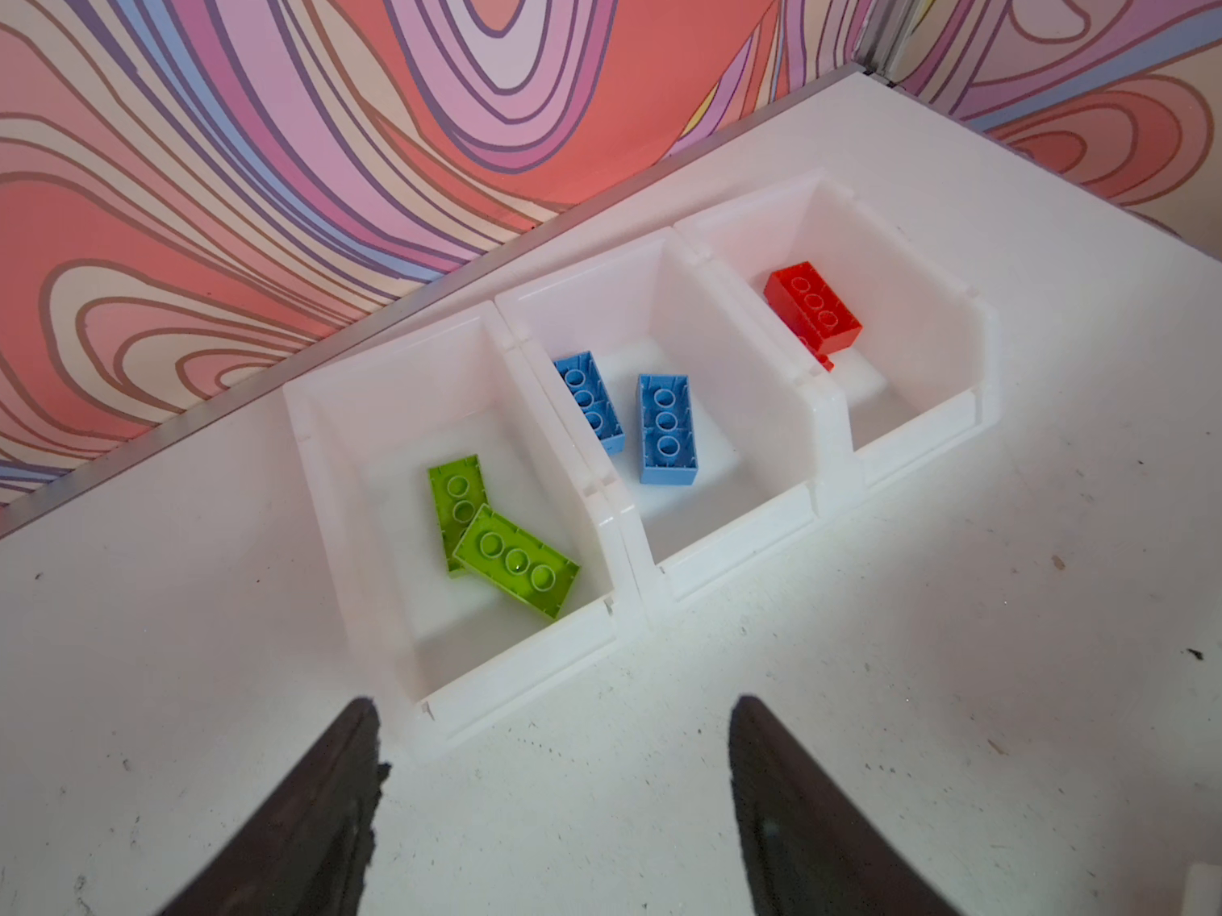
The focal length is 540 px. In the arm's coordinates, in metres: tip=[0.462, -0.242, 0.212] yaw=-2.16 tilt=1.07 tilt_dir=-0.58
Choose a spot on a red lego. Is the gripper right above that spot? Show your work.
Red lego: at (799, 293)
Going straight down, the gripper lands at: (560, 792)
Gap right in the image ≈ 0.175 m
Gap up in the image ≈ 0.275 m
Image right, in the arm's axes = (cos(yaw), sin(yaw)) = (cos(-2.16), sin(-2.16)) = (-0.556, -0.831)
Image up, in the arm's axes = (-sin(yaw), cos(yaw)) = (0.831, -0.556)
Move = gap right × image right + gap up × image up = 0.175 × (-0.556, -0.831) + 0.275 × (0.831, -0.556) = (0.131, -0.298) m
Goal = tip + move = (0.462, -0.242) + (0.131, -0.298) = (0.593, -0.540) m
Distance to move = √(0.131² + (-0.298)²) = 0.326 m
Lined up (within 0.02 m)? 0.326 ≥ 0.02, so no
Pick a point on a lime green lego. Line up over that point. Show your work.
Lime green lego: at (498, 547)
Going straight down, the gripper lands at: (560, 792)
Gap right in the image ≈ -0.032 m
Gap up in the image ≈ 0.105 m
Image right, in the arm's axes = (cos(yaw), sin(yaw)) = (cos(-2.16), sin(-2.16)) = (-0.556, -0.831)
Image up, in the arm's axes = (-sin(yaw), cos(yaw)) = (0.831, -0.556)
Move = gap right × image right + gap up × image up = -0.032 × (-0.556, -0.831) + 0.105 × (0.831, -0.556) = (0.105, -0.032) m
Goal = tip + move = (0.462, -0.242) + (0.105, -0.032) = (0.567, -0.274) m
Distance to move = √(0.105² + (-0.032)²) = 0.110 m
Lined up before moving (within 0.02 m)? 0.110 ≥ 0.02, so no
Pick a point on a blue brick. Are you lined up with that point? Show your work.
Blue brick: at (670, 464)
Going straight down, the gripper lands at: (560, 792)
Gap right in the image ≈ 0.069 m
Gap up in the image ≈ 0.152 m
Image right, in the arm's axes = (cos(yaw), sin(yaw)) = (cos(-2.16), sin(-2.16)) = (-0.556, -0.831)
Image up, in the arm's axes = (-sin(yaw), cos(yaw)) = (0.831, -0.556)
Move = gap right × image right + gap up × image up = 0.069 × (-0.556, -0.831) + 0.152 × (0.831, -0.556) = (0.088, -0.142) m
Goal = tip + move = (0.462, -0.242) + (0.088, -0.142) = (0.550, -0.384) m
Distance to move = √(0.088² + (-0.142)²) = 0.167 m
Lined up (within 0.02 m)? 0.167 ≥ 0.02, so no
